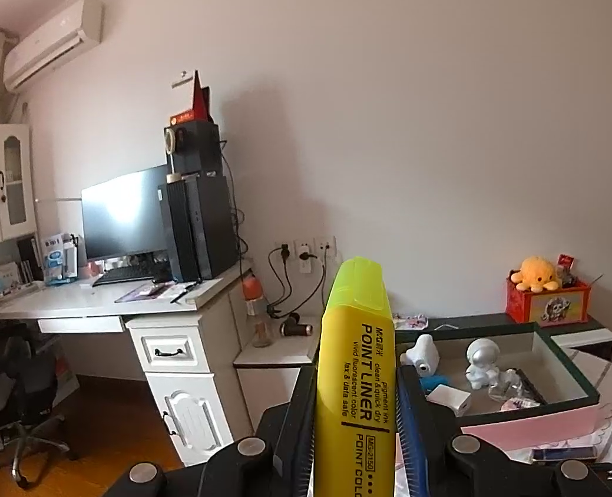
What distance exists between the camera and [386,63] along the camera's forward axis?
4.303ft

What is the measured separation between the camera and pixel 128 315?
1105 millimetres

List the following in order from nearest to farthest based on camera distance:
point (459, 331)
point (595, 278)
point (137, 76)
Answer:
1. point (459, 331)
2. point (595, 278)
3. point (137, 76)

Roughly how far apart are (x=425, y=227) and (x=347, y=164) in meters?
0.397

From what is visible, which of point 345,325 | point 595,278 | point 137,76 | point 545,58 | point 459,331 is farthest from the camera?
point 137,76

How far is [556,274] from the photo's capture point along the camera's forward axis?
115.2 cm

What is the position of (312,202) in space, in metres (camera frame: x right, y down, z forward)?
(0.024, -0.186, 1.455)

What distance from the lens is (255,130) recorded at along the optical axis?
1.452 m

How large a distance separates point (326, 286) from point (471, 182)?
0.730m

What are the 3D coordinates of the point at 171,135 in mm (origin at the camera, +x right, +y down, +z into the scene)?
(-486, -407, 1200)

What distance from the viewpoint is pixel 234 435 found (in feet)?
3.772

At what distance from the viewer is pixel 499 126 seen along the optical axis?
4.145 feet

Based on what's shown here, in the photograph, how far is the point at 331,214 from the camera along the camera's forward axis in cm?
144.9

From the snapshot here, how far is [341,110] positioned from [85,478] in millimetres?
1887

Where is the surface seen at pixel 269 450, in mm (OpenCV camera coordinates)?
(-10, 46, 74)

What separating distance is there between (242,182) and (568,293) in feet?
4.550

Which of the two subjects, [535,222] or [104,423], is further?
[104,423]

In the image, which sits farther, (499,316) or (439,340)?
(499,316)

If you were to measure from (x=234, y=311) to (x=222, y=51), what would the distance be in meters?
1.117

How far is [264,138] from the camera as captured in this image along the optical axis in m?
1.449

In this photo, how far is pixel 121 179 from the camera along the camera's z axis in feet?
4.710

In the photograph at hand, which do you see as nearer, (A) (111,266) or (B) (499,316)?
(B) (499,316)

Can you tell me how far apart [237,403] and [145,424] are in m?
0.701
